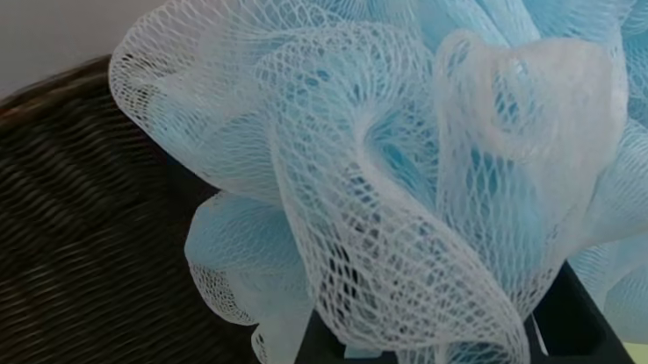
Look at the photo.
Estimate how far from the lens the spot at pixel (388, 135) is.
11.0 cm.
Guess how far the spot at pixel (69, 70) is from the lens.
31.2 cm.
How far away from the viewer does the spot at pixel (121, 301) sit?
35.5 cm.
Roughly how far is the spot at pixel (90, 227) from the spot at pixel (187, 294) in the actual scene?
8.0 cm.
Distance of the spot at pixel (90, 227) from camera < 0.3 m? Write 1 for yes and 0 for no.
0
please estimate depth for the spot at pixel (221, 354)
33.2 cm.
